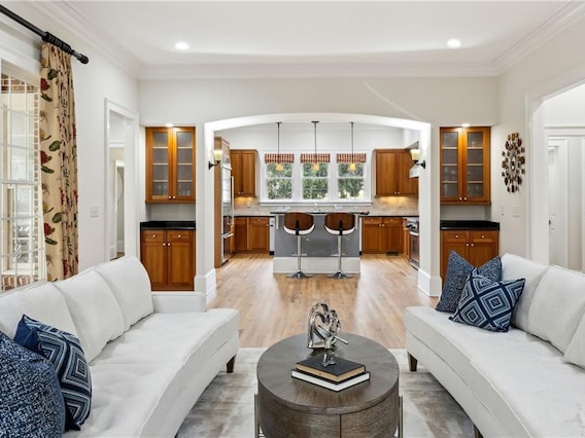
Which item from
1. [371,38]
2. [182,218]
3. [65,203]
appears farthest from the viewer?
[182,218]

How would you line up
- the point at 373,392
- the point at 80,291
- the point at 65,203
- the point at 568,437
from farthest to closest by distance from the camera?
the point at 65,203, the point at 80,291, the point at 373,392, the point at 568,437

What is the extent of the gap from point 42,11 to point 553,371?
452cm

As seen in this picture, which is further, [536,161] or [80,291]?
[536,161]

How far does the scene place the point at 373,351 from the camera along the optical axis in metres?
2.23

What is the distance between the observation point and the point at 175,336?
8.15 feet

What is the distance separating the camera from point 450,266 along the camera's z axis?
3.11 m

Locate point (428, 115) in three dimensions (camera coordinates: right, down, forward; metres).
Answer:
(1.82, -1.38, 5.47)

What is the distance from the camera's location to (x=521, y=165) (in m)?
4.92

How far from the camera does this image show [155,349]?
7.53 ft

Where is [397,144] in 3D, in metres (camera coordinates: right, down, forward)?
(2.55, -1.82, 10.01)

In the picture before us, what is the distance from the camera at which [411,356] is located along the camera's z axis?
9.98 ft

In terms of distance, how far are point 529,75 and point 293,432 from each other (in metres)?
4.71

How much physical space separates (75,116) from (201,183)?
186 cm

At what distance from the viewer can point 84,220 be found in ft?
13.7

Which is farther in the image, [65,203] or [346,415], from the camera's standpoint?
[65,203]

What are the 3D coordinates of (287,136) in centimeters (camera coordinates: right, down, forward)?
(-12, -205, 1014)

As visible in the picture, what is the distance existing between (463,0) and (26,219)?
13.9 ft

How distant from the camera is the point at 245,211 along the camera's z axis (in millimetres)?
10169

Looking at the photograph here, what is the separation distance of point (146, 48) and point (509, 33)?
402 centimetres

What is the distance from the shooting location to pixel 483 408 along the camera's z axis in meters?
1.94

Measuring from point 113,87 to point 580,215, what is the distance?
22.0ft

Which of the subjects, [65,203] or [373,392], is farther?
[65,203]
